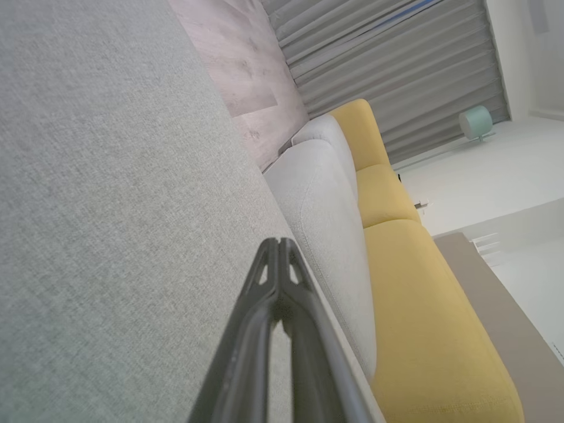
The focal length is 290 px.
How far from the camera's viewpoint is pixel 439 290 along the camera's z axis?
3.433ft

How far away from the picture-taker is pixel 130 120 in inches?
7.28

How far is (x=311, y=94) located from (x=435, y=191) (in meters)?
1.850

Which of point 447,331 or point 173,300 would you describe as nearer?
point 173,300

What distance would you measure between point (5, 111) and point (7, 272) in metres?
0.071

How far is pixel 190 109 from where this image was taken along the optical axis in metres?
0.266

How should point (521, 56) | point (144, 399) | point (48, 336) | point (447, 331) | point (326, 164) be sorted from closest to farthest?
point (48, 336) → point (144, 399) → point (447, 331) → point (326, 164) → point (521, 56)

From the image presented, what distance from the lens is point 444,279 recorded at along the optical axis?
3.638ft

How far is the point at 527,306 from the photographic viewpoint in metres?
1.447

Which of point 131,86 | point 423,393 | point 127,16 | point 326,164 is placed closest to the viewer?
point 131,86

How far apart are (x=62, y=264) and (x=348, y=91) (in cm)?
367.9

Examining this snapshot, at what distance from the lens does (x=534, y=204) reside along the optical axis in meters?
1.720

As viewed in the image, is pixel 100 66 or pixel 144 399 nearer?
pixel 144 399

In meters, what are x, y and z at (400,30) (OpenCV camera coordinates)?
(1.250, -1.913, 3.086)

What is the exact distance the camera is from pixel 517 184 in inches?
78.85

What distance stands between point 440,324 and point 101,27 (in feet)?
3.509

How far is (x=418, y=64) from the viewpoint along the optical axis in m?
3.176

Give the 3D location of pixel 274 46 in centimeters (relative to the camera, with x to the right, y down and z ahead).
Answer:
(-8.1, -165.5, 292.9)

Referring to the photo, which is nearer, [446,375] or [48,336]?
[48,336]

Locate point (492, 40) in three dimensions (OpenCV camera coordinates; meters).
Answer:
(2.170, -1.763, 2.968)

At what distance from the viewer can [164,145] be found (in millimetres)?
207

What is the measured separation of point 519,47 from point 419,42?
982mm

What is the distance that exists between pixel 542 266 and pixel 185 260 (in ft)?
7.059
